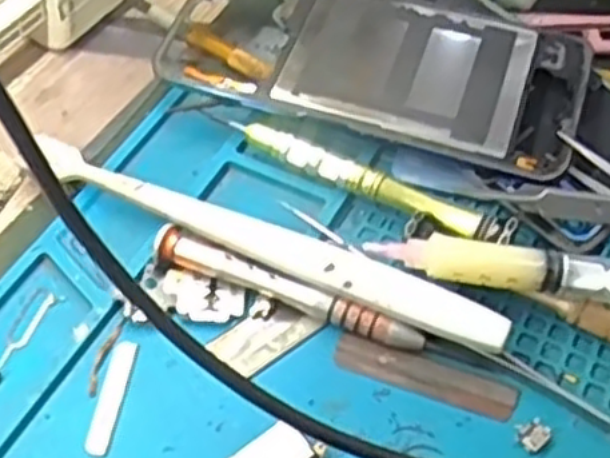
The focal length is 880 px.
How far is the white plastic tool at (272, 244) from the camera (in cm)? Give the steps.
Opposite edges: (43, 152), (506, 339)
Actual span across the view ~ 17.1 cm
Apparent span = sqrt((506 - 43)**2 + (339 - 152)**2) = 499 px
Distance from the camera = focal length * actual span / apparent span = 880 * 17.1 / 499 = 30.2 cm
